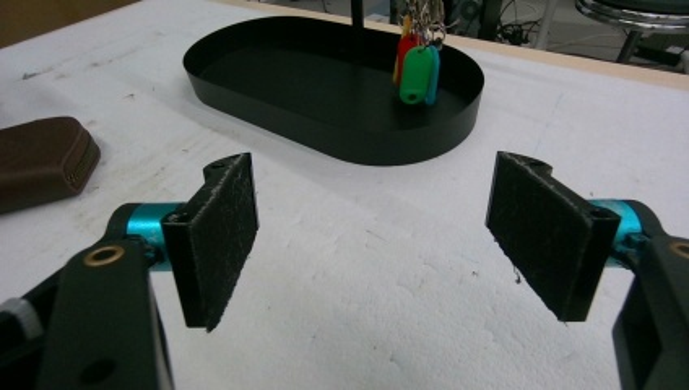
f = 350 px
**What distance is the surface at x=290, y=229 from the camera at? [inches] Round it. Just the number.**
9

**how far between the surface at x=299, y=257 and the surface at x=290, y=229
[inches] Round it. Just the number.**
1

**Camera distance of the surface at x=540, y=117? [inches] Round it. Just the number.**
11

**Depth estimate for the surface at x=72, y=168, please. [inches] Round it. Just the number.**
10

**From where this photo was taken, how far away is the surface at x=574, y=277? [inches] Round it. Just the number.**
3

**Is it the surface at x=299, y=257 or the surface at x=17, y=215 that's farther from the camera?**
surface at x=17, y=215

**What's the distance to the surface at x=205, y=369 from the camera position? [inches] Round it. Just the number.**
6

